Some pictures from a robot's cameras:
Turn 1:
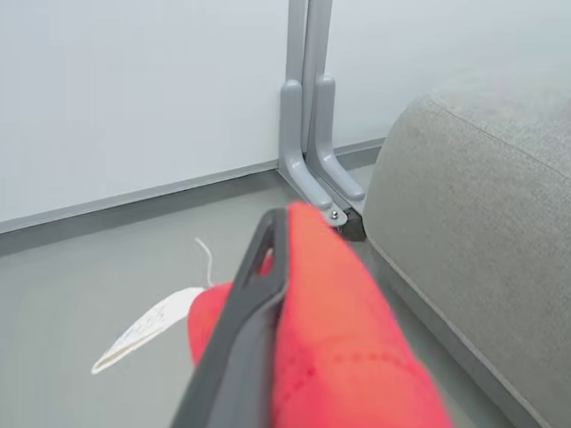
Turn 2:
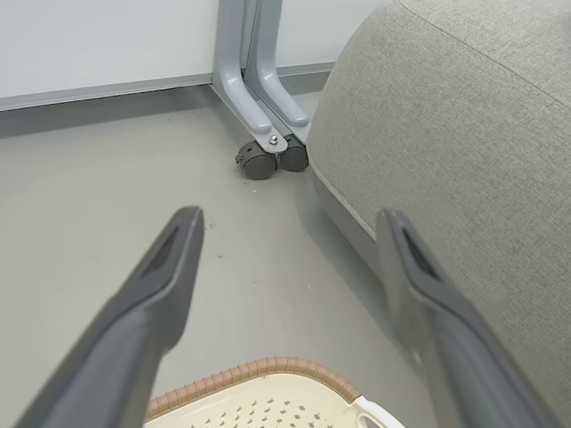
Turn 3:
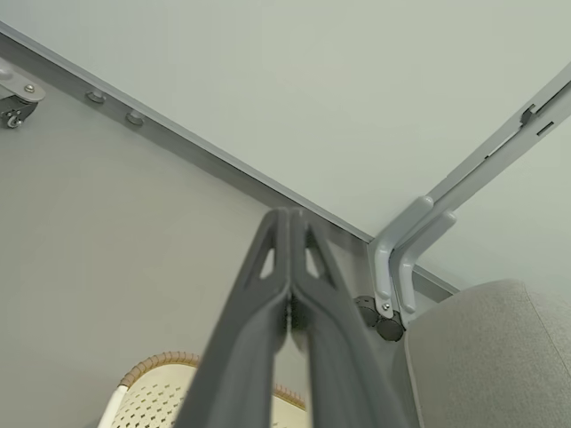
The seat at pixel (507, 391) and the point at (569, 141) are 0.522 m apart.
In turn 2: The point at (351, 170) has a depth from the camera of 0.486 m.
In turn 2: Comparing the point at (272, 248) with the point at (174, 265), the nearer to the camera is the point at (174, 265).
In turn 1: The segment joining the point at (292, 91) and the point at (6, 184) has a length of 0.474 m.
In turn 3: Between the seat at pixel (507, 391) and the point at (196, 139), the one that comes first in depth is the seat at pixel (507, 391).
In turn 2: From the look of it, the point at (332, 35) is 0.801 m from the camera.
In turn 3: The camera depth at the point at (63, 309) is 0.568 m.
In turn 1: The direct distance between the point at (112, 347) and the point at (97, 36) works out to 0.422 m.
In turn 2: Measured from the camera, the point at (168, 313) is 0.083 m away.
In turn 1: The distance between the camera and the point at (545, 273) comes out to 0.388 m.
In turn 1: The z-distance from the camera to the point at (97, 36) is 0.572 m.
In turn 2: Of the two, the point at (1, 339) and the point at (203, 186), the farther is the point at (203, 186).
